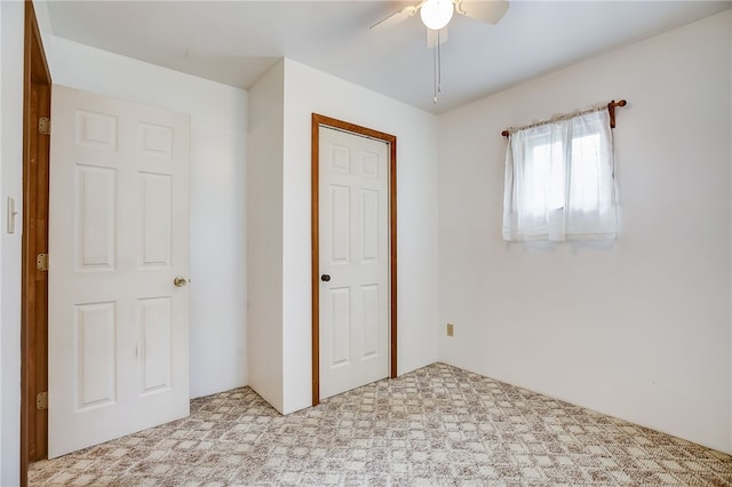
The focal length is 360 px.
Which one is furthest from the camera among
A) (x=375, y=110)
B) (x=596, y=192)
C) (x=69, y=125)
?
(x=375, y=110)

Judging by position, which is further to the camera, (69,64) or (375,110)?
(375,110)

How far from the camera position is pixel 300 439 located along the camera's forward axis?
212cm

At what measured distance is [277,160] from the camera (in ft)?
8.25

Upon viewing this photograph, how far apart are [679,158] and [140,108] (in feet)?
10.6

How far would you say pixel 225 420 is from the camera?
2.35 meters

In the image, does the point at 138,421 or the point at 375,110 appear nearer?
the point at 138,421

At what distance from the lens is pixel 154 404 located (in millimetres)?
2270

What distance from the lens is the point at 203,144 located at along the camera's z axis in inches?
106

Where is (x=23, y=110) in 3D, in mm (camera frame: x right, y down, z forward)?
(-1300, -506, 1384)

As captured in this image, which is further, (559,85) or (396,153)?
(396,153)

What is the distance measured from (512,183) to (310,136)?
1591mm

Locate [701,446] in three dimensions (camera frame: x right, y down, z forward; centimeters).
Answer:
(187, 113, 203)

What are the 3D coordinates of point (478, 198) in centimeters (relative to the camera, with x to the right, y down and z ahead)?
(98, -39, 316)

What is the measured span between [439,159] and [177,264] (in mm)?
2427

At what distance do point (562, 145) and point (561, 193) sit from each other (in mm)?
335

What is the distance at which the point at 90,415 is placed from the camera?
2.05 metres

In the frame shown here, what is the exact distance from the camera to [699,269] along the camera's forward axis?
2039mm

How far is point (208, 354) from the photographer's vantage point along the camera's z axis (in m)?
2.72

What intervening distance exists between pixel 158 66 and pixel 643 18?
9.88 ft

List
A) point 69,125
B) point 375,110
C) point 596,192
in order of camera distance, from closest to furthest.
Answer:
point 69,125
point 596,192
point 375,110

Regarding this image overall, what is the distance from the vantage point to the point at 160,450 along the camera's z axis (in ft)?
6.56

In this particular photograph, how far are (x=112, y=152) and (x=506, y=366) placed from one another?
3163 millimetres
